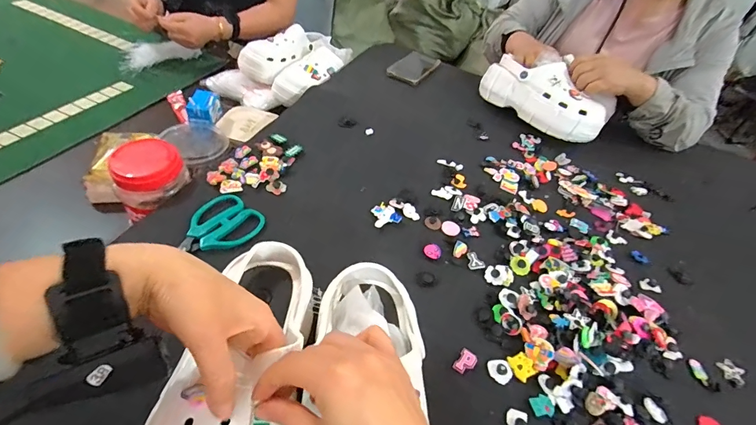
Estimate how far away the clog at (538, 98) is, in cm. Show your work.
Opposite edges: (490, 64), (603, 127)
True span ≈ 25.8 cm
Span in pixels = √((603 - 490)² + (127 - 64)²) = 129 px
Focal length ≈ 370 px
Distance = focal length × true span / span in pixels = 370 × 25.8 / 129 = 74.0 cm
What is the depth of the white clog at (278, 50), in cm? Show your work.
Opposite edges: (245, 75), (301, 27)
True span ≈ 18.1 cm
Span in pixels = √((301 - 245)² + (75 - 27)²) = 74 px
Distance = focal length × true span / span in pixels = 370 × 18.1 / 74 = 90.5 cm
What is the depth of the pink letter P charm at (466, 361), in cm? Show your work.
Opposite edges: (471, 351), (458, 373)
True span ≈ 2.7 cm
Span in pixels = √((471 - 458)² + (373 - 351)²) = 26 px
Distance = focal length × true span / span in pixels = 370 × 2.7 / 26 = 38.4 cm
